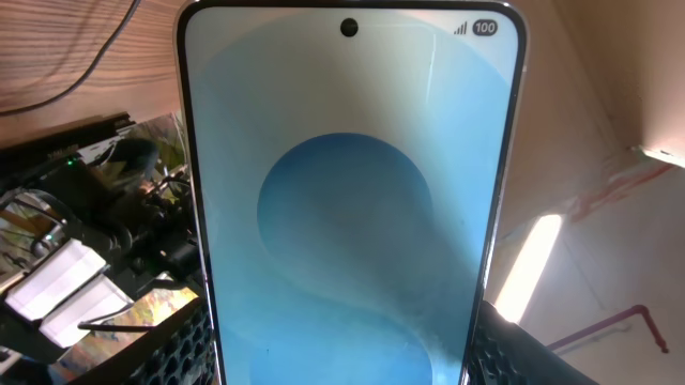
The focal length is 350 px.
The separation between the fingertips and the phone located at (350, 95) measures 59mm.
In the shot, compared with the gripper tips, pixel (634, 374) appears lower.
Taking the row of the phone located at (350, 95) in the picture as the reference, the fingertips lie below it.
